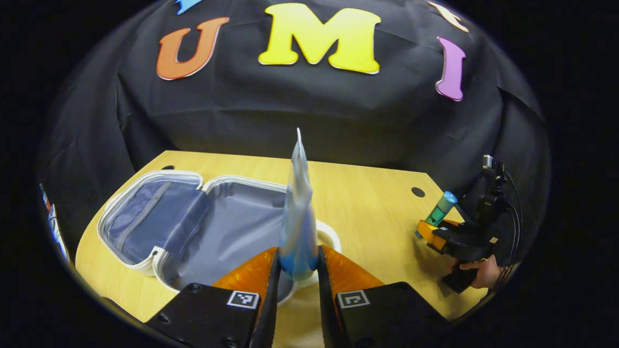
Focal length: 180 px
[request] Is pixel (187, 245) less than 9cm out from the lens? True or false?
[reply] False.
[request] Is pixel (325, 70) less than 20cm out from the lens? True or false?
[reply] False.
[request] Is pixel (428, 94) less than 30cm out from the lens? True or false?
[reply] False.
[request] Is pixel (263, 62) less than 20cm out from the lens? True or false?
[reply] False.
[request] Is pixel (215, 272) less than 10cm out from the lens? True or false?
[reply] False.
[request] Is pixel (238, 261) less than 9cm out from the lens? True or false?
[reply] False.
